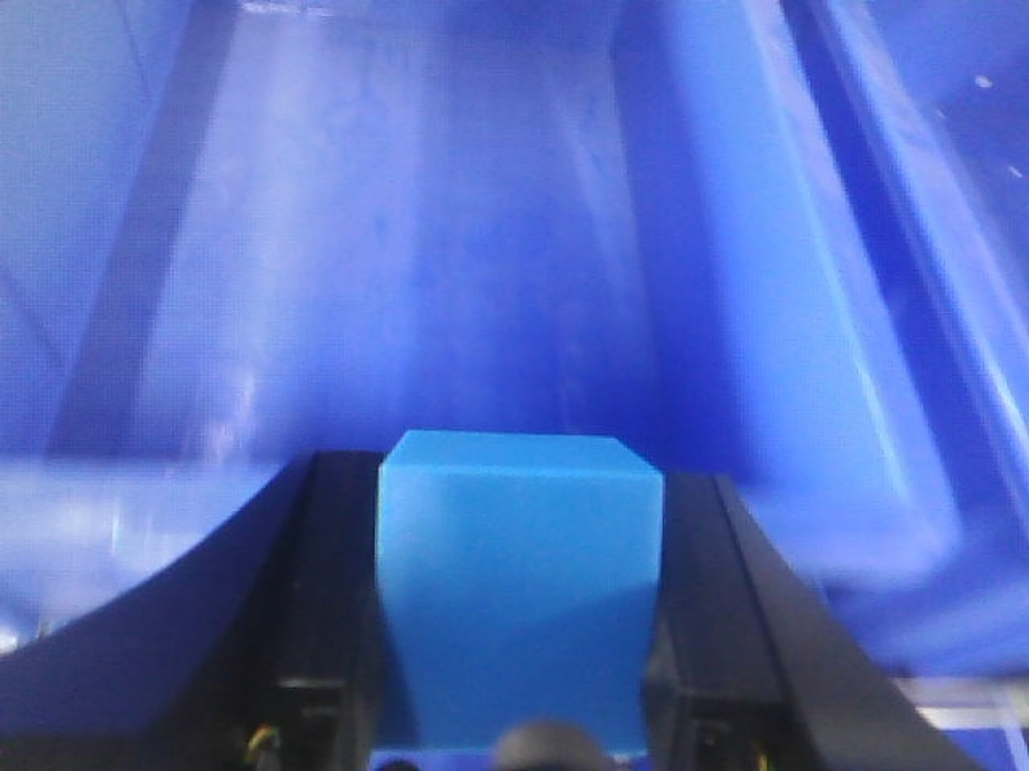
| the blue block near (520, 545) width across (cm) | 3.1 |
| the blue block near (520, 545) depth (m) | 0.091 |
